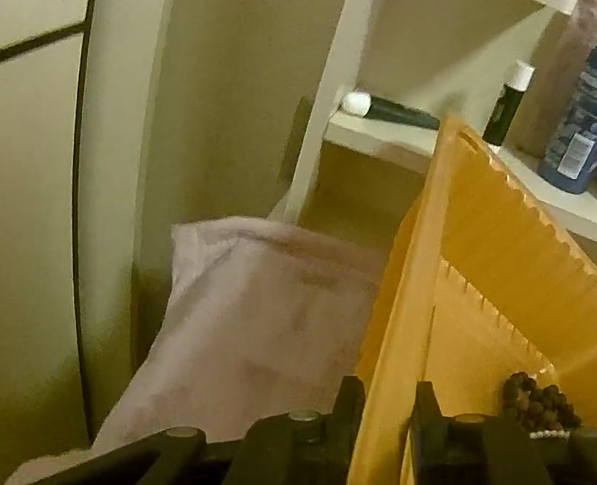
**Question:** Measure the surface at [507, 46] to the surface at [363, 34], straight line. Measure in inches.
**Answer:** 4.5 inches

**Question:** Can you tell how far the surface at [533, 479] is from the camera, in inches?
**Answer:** 2.8 inches

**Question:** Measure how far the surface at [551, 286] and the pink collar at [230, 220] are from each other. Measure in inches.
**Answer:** This image doesn't seem to have a pink collar in it.

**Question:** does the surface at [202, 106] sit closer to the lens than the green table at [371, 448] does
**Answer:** I'd need a view that shows the green table, and this one doesn't.

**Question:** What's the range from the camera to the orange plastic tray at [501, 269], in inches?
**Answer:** 12.8 inches

